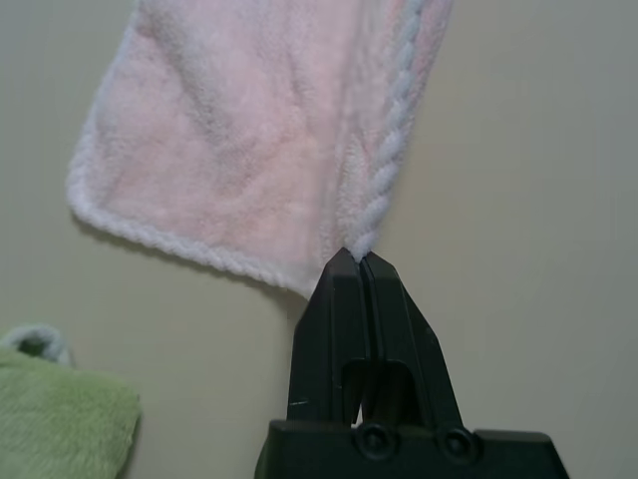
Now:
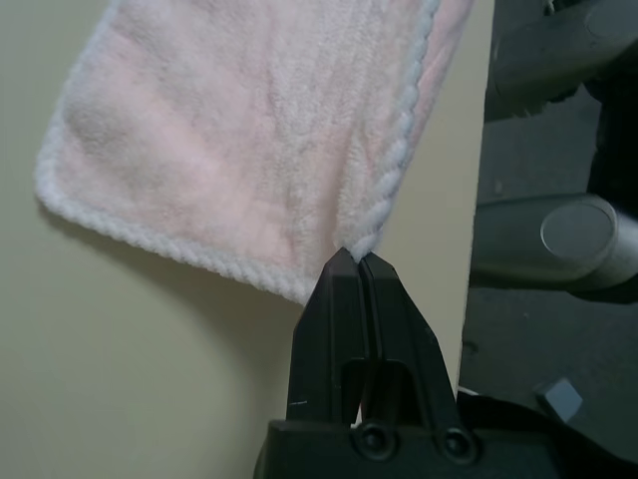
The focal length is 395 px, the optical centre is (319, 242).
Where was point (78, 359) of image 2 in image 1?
[151, 330]
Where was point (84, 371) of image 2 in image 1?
[157, 342]
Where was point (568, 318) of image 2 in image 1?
out of view
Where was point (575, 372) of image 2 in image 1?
out of view
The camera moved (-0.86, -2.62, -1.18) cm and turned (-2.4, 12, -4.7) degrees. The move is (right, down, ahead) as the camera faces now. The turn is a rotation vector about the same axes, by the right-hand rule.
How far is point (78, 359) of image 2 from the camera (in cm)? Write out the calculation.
Match in image 1: (151, 330)
Lens distortion: small
Without the rotation = (151, 330) rotated by (2.4, -12, 4.7) degrees = (37, 303)
Shift in y = 303 - 359 = -56 px
Pixels from centre = 303 - 242 = 61 px
Depth = (focal length × move down - pixels from centre × move ahead) / shift = (395 × (-2.62) - 61 × (-1.18)) / (-56) = (-1034.9 - (-71.98)) / (-56) = -962.92 / (-56) = 17.2 cm
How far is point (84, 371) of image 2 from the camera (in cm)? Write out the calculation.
Match in image 1: (157, 342)
Lens distortion: small
Without the rotation = (157, 342) rotated by (2.4, -12, 4.7) degrees = (44, 317)
Shift in y = 317 - 371 = -54 px
Pixels from centre = 317 - 242 = 75 px
Depth = (focal length × move down - pixels from centre × move ahead) / shift = (395 × (-2.62) - 75 × (-1.18)) / (-54) = (-1034.9 - (-88.5)) / (-54) = -946.4 / (-54) = 17.5 cm
